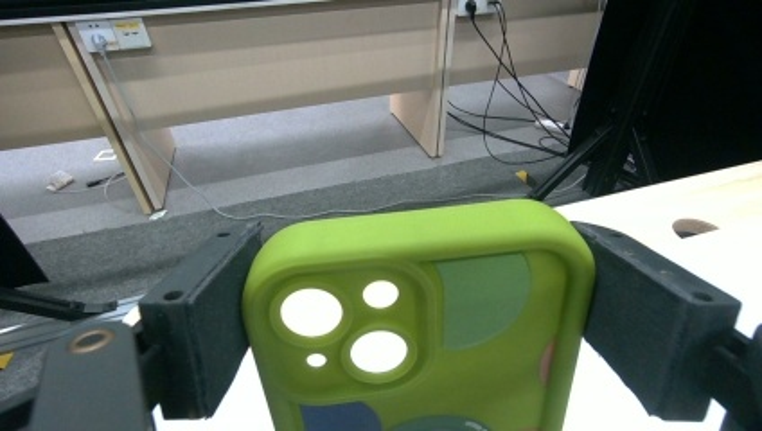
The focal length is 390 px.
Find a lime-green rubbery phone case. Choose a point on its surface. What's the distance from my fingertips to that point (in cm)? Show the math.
Where the fingertips would meet: at (413, 242), depth: about 11.4 cm
Lime-green rubbery phone case: at (416, 307), depth: about 8.5 cm
Ahead = object depth - fingertip depth = 8.5 - 11.4 = -2.9 cm
Right of the fingertips: about -0.2 cm
Down from the fingertips: about 1.2 cm
Straight-line distance = sqrt(ahead^2 + right^2 + down^2) = sqrt((-2.9)^2 + (-0.2)^2 + 1.2^2) = 3.1 cm
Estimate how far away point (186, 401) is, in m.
0.07
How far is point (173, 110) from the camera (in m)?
1.37
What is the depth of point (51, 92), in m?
1.20
